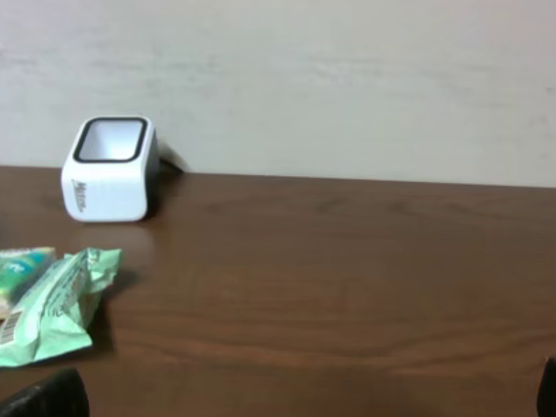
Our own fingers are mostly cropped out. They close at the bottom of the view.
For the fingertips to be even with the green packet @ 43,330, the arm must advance 17.4cm.
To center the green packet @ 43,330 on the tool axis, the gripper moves 17.8cm left and 10.5cm down.
